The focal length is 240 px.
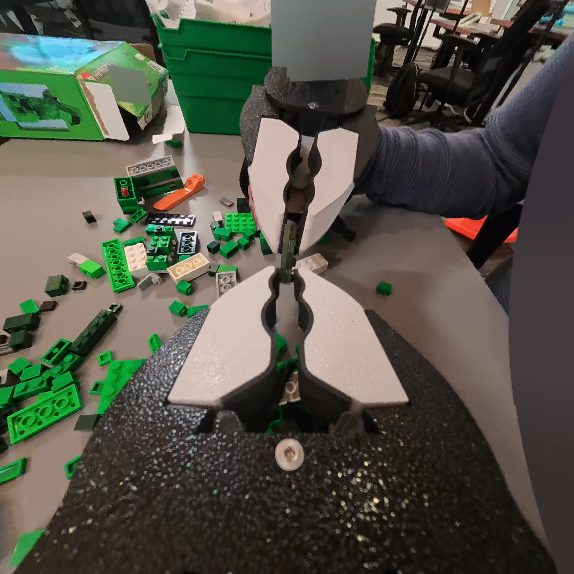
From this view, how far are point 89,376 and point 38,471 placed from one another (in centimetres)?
5.0

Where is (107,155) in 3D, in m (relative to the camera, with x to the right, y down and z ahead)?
(-0.247, -0.181, 0.332)

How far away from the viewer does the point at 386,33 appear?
2.971 meters

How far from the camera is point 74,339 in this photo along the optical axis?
174 millimetres

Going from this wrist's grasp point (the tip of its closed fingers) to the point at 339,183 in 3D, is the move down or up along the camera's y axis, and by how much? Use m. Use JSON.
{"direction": "up", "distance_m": 0.053}

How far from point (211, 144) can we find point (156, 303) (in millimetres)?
296

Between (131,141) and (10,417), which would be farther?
(131,141)

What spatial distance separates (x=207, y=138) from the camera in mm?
390

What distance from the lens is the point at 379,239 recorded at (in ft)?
0.874

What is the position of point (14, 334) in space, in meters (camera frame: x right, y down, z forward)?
(-0.187, 0.033, 0.165)

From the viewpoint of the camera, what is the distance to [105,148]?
0.343 m

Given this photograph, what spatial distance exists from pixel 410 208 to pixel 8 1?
2.880 meters

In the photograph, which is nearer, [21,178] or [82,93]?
[21,178]

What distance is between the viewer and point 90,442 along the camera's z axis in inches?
2.16

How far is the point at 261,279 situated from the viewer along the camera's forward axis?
4.47 inches

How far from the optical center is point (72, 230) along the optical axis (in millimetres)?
240

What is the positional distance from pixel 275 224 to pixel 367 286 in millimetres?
125

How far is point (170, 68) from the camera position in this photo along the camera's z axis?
32.4cm

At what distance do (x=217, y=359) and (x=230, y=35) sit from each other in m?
0.411

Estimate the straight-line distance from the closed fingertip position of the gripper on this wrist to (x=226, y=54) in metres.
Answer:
0.347

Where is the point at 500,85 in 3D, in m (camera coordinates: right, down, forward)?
(1.858, -1.759, 2.098)

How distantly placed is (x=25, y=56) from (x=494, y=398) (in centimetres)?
64.4

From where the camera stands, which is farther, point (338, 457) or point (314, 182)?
point (314, 182)

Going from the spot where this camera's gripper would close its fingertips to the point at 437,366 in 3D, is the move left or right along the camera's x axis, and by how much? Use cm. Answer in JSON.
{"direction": "right", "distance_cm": 11.3}

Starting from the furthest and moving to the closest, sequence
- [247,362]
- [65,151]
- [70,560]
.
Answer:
[65,151] → [247,362] → [70,560]

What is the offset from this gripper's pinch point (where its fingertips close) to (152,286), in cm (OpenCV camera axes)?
(-11.6, 0.8, 6.3)

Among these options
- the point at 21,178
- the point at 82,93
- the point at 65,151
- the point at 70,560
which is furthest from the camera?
the point at 65,151
